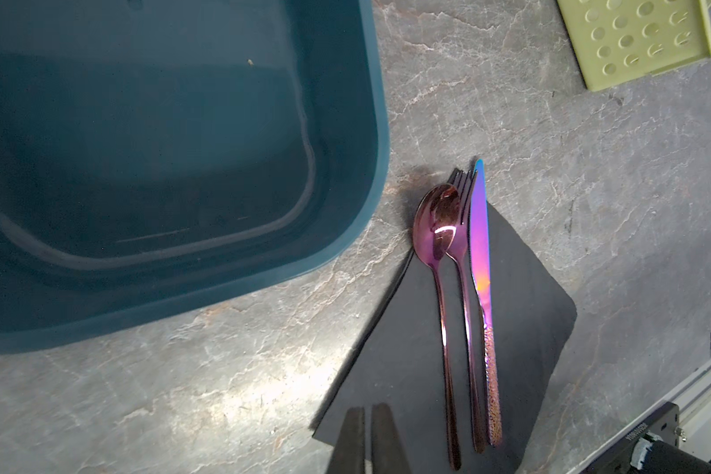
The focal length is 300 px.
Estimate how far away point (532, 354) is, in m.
0.28
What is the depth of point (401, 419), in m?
0.21
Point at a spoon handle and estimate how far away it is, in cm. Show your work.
Pixel: (453, 445)
Opposite edges: (434, 266), (455, 470)
Size in pixels = √((455 - 434)² + (470 - 266)²) = 205 px
Actual size ≈ 15.6 cm
Distance = focal length × actual size / size in pixels = 300 × 15.6 / 205 = 22.8 cm
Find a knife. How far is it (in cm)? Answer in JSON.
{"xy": [479, 239], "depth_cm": 23.5}
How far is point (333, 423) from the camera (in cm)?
18.9
